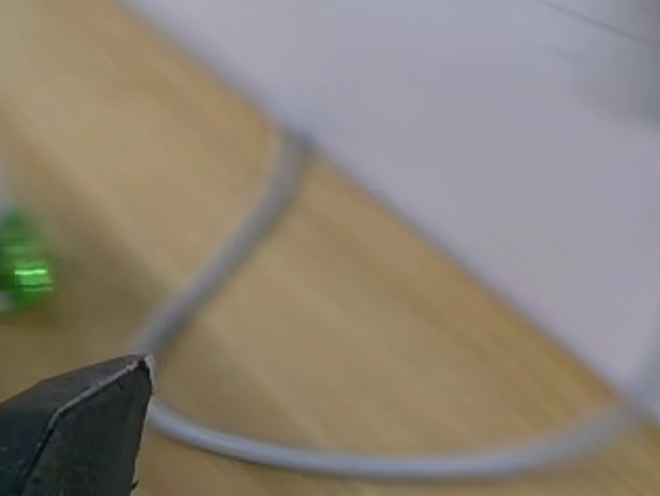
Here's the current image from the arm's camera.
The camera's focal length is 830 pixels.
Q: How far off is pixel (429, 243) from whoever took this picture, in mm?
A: approximately 344 millimetres
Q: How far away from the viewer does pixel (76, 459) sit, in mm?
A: approximately 78 millimetres
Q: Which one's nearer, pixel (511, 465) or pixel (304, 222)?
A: pixel (511, 465)
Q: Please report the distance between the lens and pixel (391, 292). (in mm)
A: approximately 326 millimetres
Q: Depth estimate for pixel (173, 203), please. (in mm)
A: approximately 368 millimetres
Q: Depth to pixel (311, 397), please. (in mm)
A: approximately 290 millimetres
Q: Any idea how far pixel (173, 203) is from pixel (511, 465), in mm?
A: approximately 187 millimetres
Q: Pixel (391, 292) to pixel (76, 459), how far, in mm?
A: approximately 252 millimetres
